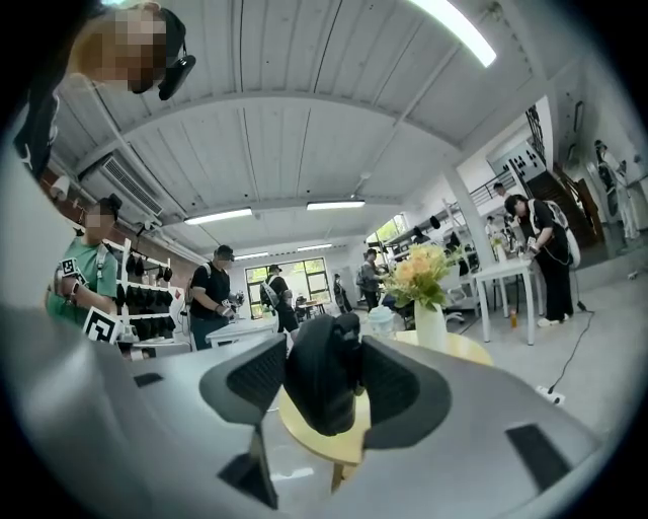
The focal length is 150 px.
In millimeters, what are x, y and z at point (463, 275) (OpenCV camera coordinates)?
(2247, 229, 2007)

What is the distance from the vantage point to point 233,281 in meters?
5.06

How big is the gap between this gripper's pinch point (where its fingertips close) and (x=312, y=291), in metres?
5.42

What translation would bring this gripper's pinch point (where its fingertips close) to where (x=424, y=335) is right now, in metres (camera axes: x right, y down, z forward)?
(0.241, 0.122, 0.199)

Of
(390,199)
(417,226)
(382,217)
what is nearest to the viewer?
(417,226)

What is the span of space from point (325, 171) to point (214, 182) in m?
1.90

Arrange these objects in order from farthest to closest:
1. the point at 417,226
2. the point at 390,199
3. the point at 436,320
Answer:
the point at 390,199 → the point at 417,226 → the point at 436,320

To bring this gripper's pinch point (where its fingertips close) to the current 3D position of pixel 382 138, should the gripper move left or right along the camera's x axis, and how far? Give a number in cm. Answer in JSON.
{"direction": "right", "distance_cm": 86.2}

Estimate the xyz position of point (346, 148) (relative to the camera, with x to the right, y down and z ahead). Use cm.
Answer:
(31.6, -173.5, 202.9)

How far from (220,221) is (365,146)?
131.24 inches

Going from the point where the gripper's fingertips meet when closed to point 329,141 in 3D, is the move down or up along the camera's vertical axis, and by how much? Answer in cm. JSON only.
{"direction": "up", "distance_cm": 176.7}

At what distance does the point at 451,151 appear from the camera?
209.6 cm

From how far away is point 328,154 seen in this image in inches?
82.30

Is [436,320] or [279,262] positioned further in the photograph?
[279,262]

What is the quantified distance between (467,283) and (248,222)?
460.1 centimetres

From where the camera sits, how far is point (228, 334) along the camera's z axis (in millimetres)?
1108

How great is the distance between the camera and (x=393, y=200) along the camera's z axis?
372.0cm

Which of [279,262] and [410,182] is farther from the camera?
[279,262]

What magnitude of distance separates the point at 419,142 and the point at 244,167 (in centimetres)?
288.6

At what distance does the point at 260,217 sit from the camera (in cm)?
336.3

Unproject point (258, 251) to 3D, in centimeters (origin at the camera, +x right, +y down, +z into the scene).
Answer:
(-227.1, -31.4, 488.0)

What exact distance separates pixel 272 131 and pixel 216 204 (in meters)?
1.84

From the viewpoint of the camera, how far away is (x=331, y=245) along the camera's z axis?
229.58 inches

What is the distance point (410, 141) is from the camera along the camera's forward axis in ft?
6.39

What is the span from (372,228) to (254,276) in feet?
14.90

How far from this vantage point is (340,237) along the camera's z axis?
5186mm

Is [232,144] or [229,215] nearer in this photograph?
[232,144]
